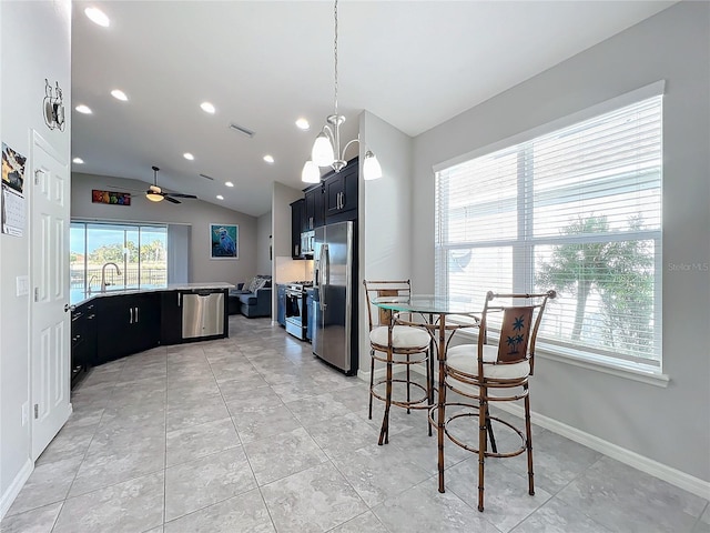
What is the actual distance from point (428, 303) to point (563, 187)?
142 cm

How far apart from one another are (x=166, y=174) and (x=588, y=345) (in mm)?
8263

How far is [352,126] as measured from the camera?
3.73 m

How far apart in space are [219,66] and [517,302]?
3.63 m

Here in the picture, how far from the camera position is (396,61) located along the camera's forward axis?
2602 millimetres

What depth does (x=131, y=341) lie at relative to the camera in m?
4.32

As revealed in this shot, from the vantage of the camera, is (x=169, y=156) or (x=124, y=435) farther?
(x=169, y=156)

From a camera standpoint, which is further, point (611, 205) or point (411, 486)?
point (611, 205)

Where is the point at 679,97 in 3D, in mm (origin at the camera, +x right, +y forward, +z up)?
(1917, 1798, 999)

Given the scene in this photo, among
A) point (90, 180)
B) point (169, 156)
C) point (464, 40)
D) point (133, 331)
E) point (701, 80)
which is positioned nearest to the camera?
point (701, 80)

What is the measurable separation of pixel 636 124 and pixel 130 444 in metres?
4.12

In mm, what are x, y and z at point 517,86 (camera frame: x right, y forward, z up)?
(1408, 2637, 1562)

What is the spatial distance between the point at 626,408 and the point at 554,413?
487 millimetres

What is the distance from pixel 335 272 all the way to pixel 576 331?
8.01 ft

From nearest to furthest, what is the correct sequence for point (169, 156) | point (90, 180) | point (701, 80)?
1. point (701, 80)
2. point (169, 156)
3. point (90, 180)

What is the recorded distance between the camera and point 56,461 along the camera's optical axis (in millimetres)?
1990

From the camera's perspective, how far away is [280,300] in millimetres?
6539

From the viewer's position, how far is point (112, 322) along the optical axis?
4059 mm

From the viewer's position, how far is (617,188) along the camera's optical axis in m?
2.08

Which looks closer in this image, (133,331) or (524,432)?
(524,432)

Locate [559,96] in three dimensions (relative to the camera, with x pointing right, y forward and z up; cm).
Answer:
(158, 236, 132)

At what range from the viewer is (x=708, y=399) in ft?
5.57

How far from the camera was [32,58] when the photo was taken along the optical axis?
186 centimetres
